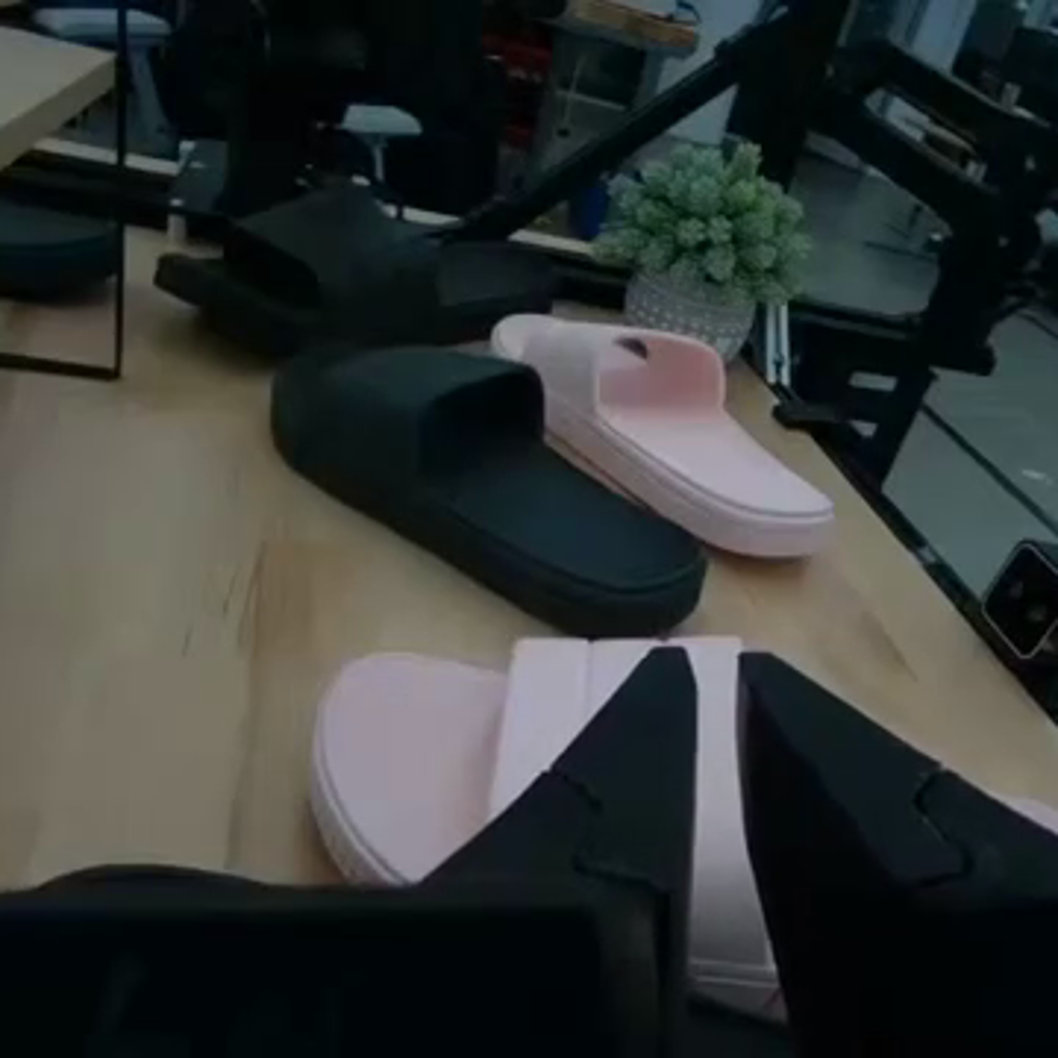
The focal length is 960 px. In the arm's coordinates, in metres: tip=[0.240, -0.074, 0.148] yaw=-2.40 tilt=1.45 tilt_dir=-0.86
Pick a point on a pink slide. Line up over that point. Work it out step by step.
Pink slide: pixel (468, 756)
Going straight down, the gripper lands: below the image
Gap right in the image: about -0.024 m
Gap up in the image: about 0.132 m
Image right, in the arm's axes = (cos(yaw), sin(yaw)) = (cos(-2.40), sin(-2.40)) = (-0.737, -0.675)
Image up, in the arm's axes = (-sin(yaw), cos(yaw)) = (0.675, -0.737)
Move = gap right * image right + gap up * image up = -0.024 * (-0.737, -0.675) + 0.132 * (0.675, -0.737) = (0.107, -0.081) m
New position = tip + move = (0.240, -0.074) + (0.107, -0.081) = (0.347, -0.155) m
Distance to move = sqrt(0.107^2 + (-0.081)^2) = 0.134 m
Lined up before moving (within 0.02 m)? 0.134 >= 0.02, so no
